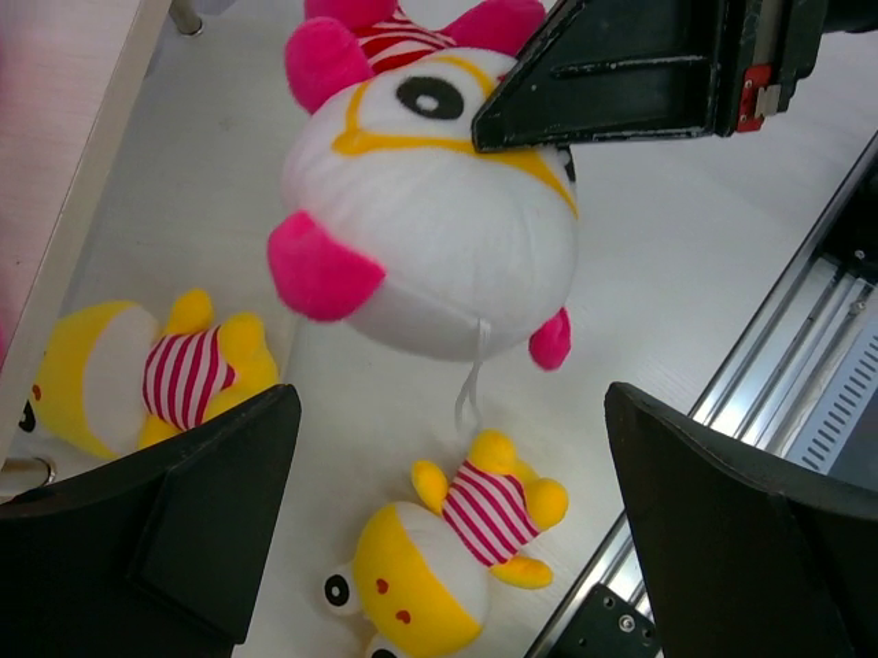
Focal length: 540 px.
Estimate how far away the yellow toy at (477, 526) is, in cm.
41.9
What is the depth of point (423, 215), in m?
0.177
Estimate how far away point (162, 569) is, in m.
0.082
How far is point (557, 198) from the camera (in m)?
0.205
